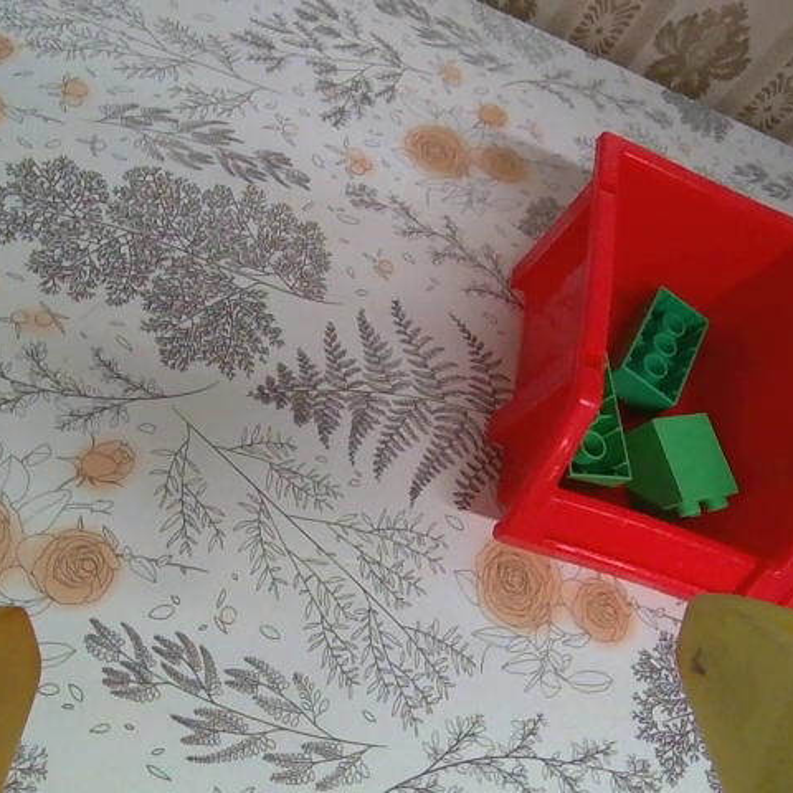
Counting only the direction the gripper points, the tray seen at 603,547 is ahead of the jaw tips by 13.1 cm.
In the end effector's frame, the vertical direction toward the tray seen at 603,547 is down.
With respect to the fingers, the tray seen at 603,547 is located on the right.
